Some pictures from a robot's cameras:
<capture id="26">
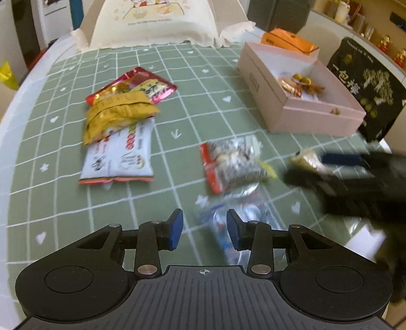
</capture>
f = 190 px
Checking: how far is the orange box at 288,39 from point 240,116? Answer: Roughly 13.1 in in a straight line.
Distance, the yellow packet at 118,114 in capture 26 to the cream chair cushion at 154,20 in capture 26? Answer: Around 14.8 in, point to point.
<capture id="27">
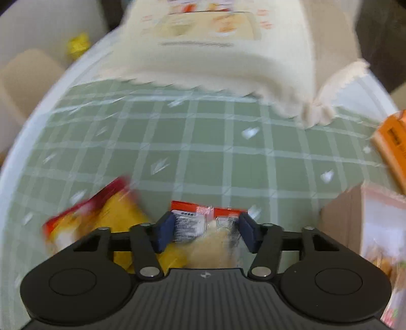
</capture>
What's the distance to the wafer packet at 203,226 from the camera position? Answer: Roughly 5.1 in from the viewpoint.
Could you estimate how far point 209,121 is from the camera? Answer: Estimated at 9.0 in.
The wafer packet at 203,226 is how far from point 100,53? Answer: ~21.2 in
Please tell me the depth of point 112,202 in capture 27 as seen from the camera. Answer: Somewhere near 5.8 in.
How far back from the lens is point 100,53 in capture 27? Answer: Point 100,53 in capture 27 sits about 15.6 in away.
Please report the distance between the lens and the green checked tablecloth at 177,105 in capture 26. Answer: Maybe 11.1 in.
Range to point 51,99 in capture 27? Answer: I'd say 12.2 in.
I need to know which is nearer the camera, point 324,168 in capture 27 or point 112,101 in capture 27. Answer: Point 324,168 in capture 27, I think.
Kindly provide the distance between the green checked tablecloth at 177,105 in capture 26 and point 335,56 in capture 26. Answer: ~17.2 in
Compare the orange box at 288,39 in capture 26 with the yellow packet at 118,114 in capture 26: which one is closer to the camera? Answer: The closer one is the yellow packet.
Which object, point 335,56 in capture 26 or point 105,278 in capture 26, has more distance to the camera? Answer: The more distant is point 335,56 in capture 26.
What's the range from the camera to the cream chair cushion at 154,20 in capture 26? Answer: 15.5 in or so.
